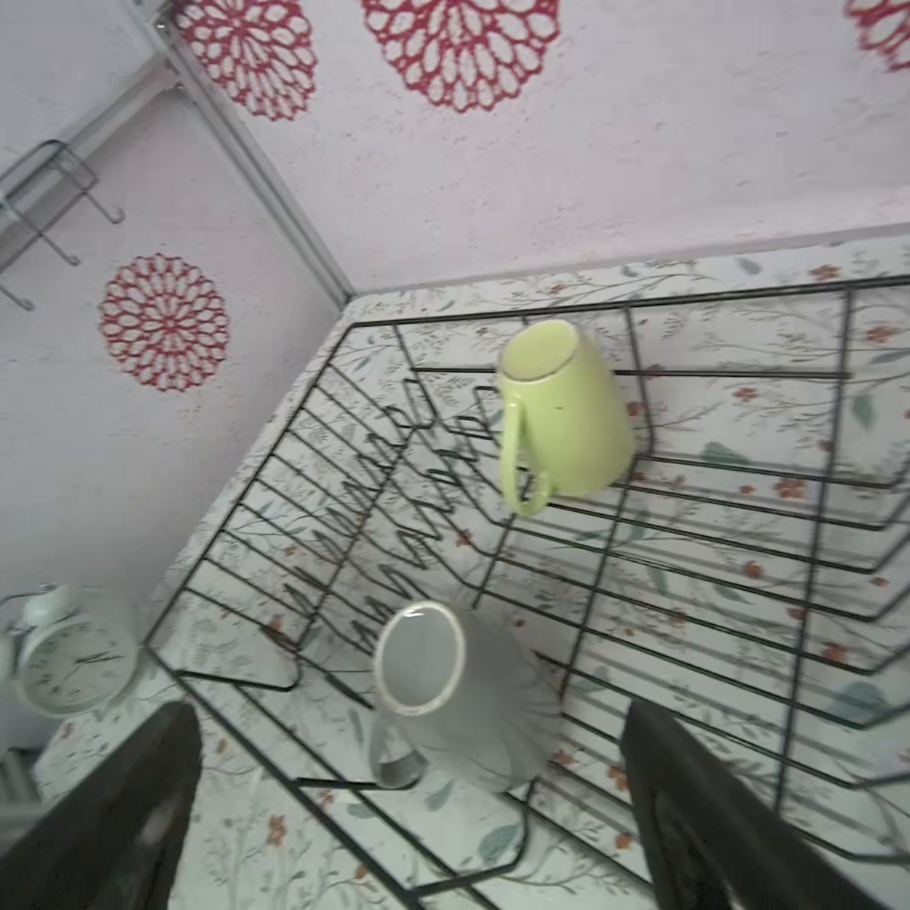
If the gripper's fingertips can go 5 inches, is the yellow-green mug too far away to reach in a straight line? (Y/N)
Y
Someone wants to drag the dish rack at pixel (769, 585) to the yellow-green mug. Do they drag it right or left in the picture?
left
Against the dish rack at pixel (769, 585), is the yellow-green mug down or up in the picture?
up
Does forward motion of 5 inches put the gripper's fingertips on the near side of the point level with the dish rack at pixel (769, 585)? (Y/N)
Y
